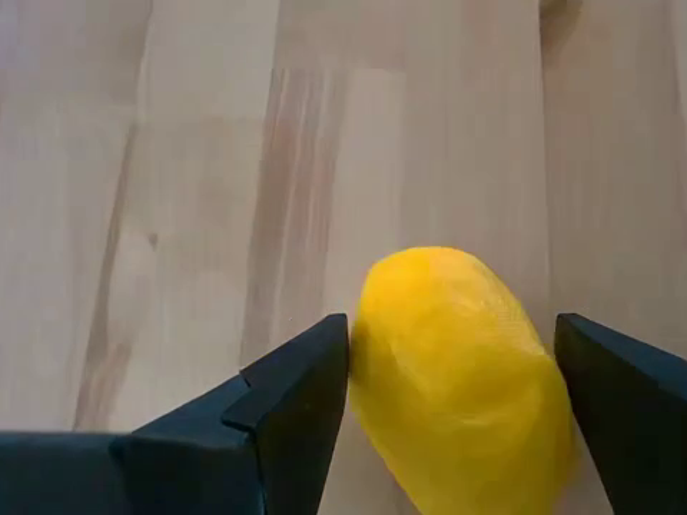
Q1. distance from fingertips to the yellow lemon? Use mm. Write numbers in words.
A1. eighteen millimetres

